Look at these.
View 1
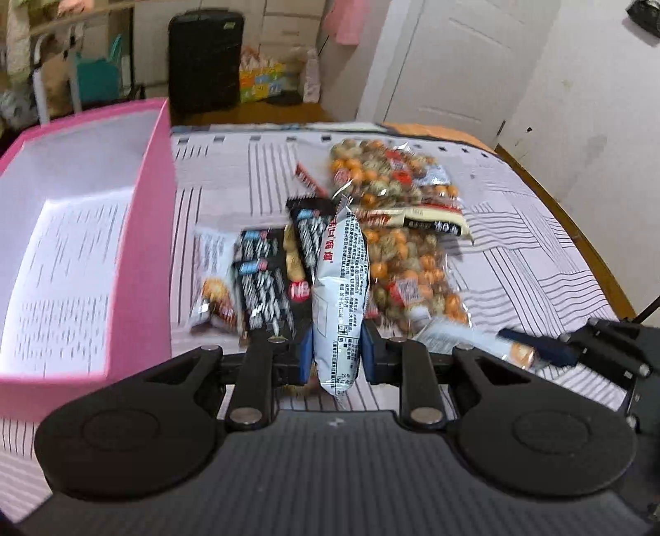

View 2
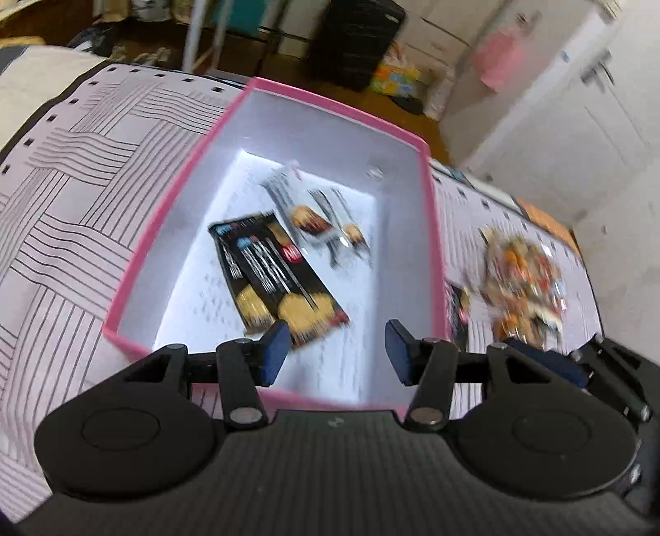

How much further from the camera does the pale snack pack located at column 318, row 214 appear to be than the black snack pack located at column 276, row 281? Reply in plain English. From the viewpoint, the pale snack pack located at column 318, row 214 is farther than the black snack pack located at column 276, row 281 by approximately 51 mm.
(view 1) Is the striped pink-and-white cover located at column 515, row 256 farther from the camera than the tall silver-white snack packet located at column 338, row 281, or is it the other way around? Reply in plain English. Of the striped pink-and-white cover located at column 515, row 256 and the tall silver-white snack packet located at column 338, row 281, the one farther from the camera is the striped pink-and-white cover.
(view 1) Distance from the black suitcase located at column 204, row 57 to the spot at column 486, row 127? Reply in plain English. The spot at column 486, row 127 and the black suitcase located at column 204, row 57 are 1510 mm apart.
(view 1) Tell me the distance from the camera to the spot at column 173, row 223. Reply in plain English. The distance between the lens and the spot at column 173, row 223 is 284 mm.
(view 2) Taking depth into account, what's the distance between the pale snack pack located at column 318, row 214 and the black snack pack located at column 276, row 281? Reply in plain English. Taking depth into account, the pale snack pack located at column 318, row 214 and the black snack pack located at column 276, row 281 are 85 mm apart.
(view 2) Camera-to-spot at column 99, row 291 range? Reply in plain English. The estimated depth of the spot at column 99, row 291 from the camera is 202 mm.
